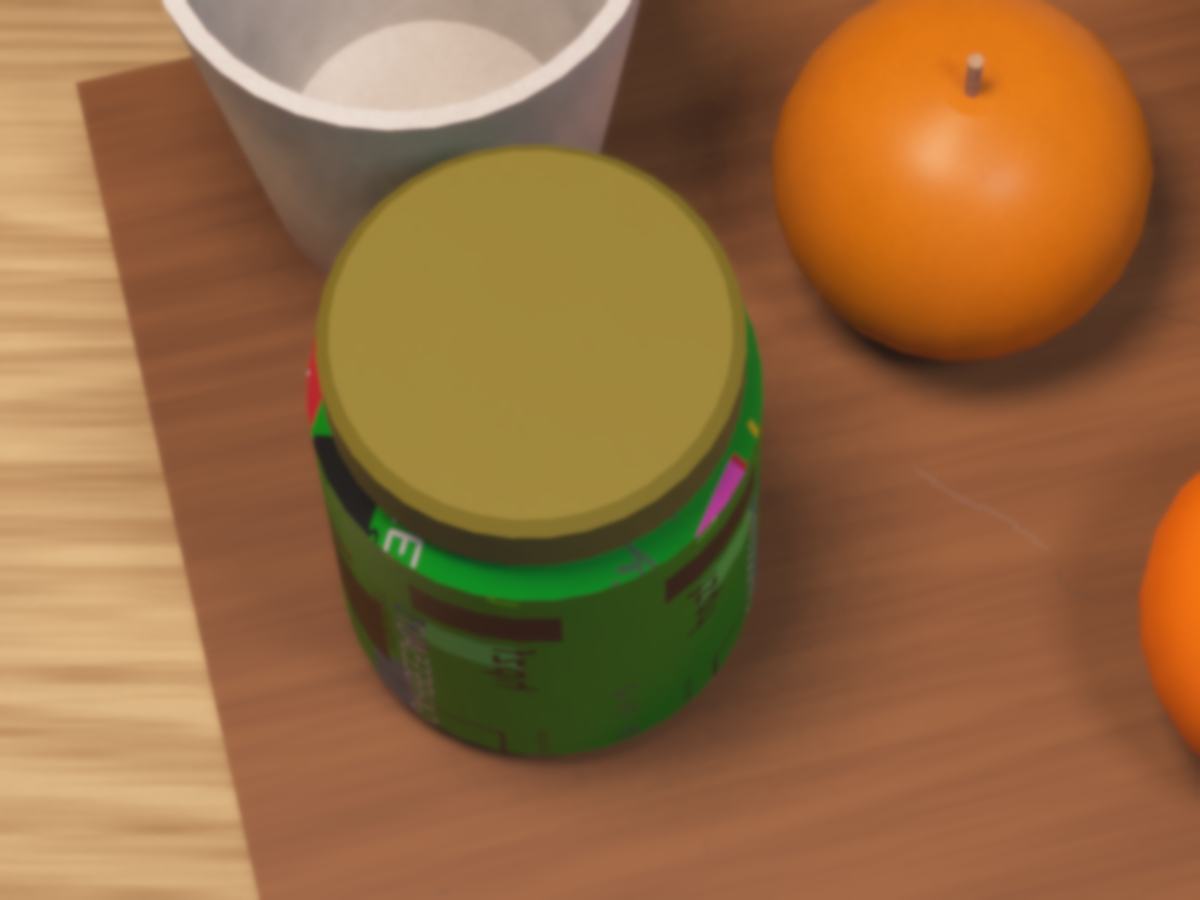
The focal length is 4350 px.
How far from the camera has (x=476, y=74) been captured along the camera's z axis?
0.749 metres

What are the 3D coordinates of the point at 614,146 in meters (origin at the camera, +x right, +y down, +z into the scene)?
(0.002, -0.052, 0.747)

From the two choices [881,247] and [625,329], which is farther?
[881,247]

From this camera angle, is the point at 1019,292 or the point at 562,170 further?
the point at 1019,292

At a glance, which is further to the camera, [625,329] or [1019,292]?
[1019,292]

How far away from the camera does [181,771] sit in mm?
706

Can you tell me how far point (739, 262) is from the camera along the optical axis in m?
0.739

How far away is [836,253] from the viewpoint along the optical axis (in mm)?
695

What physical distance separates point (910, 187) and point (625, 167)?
2.51 inches

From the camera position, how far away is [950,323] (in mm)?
695

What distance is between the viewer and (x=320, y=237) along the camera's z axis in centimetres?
71.4

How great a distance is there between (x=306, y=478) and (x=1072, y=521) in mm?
127

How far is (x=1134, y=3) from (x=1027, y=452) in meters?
0.087

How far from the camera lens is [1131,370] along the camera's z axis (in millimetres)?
730

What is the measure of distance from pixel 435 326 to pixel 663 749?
0.350 feet

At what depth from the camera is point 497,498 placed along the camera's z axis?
61.9 cm

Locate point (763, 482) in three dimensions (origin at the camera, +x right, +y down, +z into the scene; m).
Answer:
(0.027, 0.005, 0.723)

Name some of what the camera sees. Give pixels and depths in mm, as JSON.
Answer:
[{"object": "jar", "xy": [539, 447], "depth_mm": 622}]
